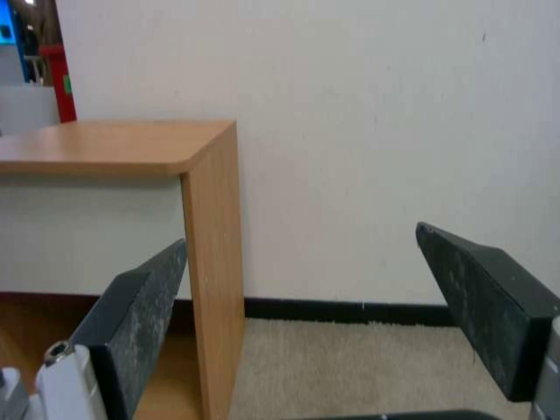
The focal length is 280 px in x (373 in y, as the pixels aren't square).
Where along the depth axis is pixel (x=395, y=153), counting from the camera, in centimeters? ~71.1 centimeters
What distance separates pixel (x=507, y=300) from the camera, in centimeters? ~8.1 centimeters
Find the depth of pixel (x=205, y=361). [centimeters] ~46.3 centimeters
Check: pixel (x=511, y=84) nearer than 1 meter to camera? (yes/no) yes
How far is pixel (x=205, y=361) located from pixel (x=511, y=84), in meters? ~0.796 meters
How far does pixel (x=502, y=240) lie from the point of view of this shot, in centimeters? ~75.6 centimeters
